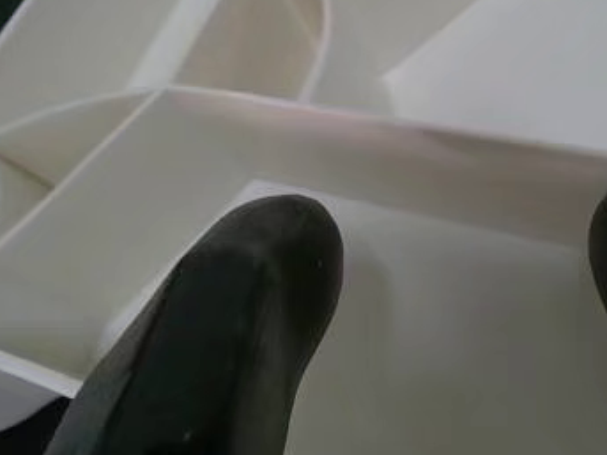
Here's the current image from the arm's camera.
The distance between the lens and point (x=2, y=303) is 13.4 cm.
distance from point (x=390, y=215) to point (x=2, y=303) is roughly 6.9 cm
The straight-line distance between point (x=294, y=264) and point (x=298, y=280) is 0.2 cm.
